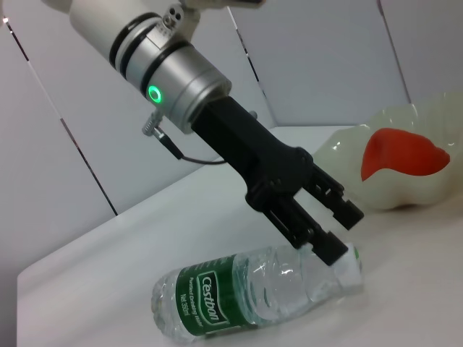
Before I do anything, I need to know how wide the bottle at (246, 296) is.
6.0 cm
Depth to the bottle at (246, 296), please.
33.7 cm
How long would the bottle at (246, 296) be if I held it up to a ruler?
17.5 cm
